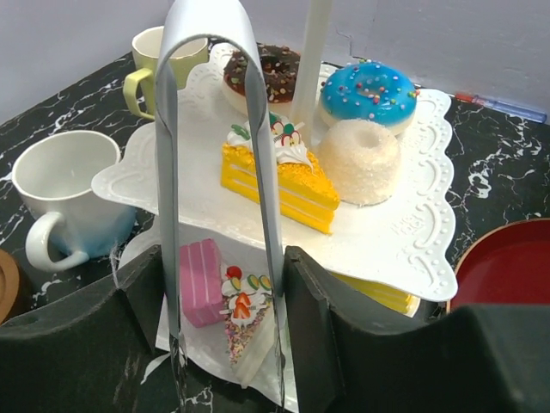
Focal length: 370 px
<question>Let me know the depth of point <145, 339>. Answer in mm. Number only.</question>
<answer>108</answer>
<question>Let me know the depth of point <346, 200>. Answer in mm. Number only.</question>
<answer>221</answer>
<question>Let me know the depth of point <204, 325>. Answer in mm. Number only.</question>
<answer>283</answer>
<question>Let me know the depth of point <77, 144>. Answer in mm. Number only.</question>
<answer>326</answer>
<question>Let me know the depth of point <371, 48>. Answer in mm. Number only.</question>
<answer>621</answer>
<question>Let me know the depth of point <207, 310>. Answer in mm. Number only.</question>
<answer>268</answer>
